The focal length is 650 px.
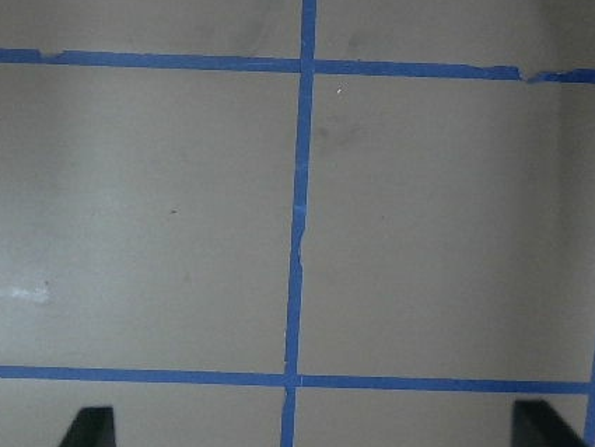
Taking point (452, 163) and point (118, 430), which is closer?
point (452, 163)

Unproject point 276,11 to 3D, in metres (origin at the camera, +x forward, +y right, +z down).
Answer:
(0.447, -0.015, -0.149)

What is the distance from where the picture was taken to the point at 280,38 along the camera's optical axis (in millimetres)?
452

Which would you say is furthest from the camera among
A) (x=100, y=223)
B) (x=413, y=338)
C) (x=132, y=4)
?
(x=413, y=338)

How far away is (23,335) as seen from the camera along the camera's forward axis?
49.2 cm

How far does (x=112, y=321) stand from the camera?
1.617 ft

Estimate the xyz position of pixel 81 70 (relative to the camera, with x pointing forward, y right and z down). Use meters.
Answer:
(0.449, -0.154, -0.109)

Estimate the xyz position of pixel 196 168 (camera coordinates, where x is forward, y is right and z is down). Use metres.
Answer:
(0.470, -0.074, -0.040)

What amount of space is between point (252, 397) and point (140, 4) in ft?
1.00

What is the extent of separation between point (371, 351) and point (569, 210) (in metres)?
0.18

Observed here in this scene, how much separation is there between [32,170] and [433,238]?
300 mm

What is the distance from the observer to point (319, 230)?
1.591 ft

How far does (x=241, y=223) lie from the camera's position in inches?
18.92

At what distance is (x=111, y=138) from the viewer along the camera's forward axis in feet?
1.51

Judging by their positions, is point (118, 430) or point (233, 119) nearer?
point (233, 119)

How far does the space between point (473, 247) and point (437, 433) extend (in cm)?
15.3

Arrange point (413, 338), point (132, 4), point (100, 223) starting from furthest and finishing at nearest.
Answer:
point (413, 338), point (100, 223), point (132, 4)

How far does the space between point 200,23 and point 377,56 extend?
5.03 inches

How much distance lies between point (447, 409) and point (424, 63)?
26.8 cm

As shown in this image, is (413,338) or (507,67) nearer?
(507,67)

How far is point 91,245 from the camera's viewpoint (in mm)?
479

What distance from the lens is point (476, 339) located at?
51.2 cm

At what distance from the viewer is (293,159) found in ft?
1.55
